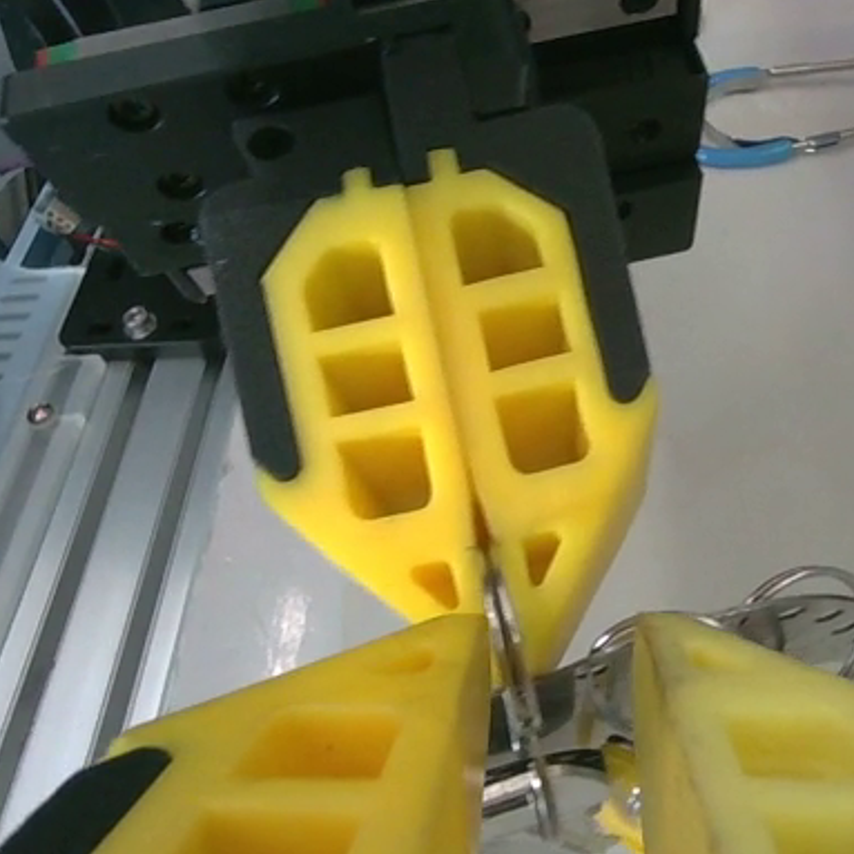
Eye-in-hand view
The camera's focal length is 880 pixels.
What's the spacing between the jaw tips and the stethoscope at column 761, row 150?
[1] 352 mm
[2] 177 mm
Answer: 1
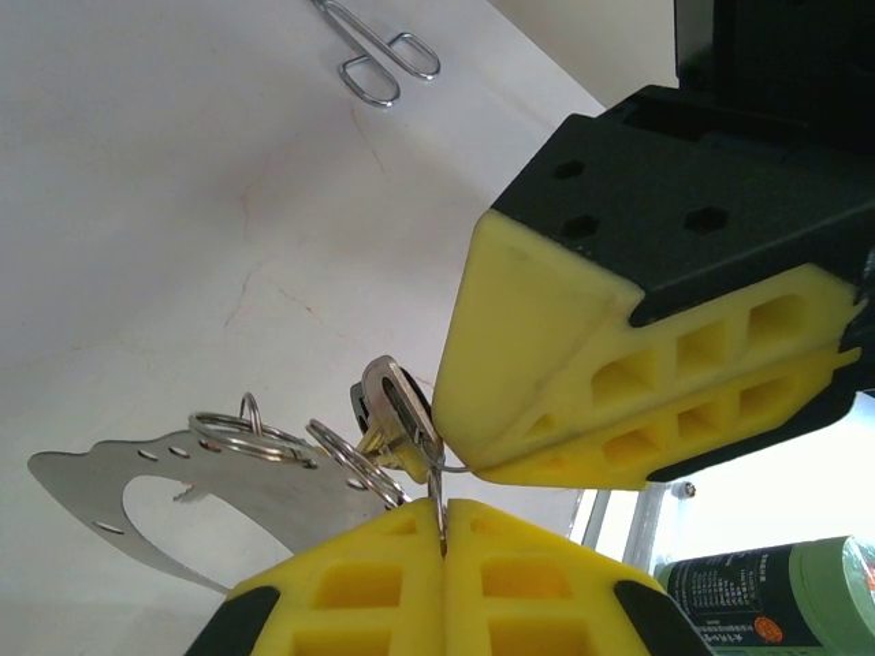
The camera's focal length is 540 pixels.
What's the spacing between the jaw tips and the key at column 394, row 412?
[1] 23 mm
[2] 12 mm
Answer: 1
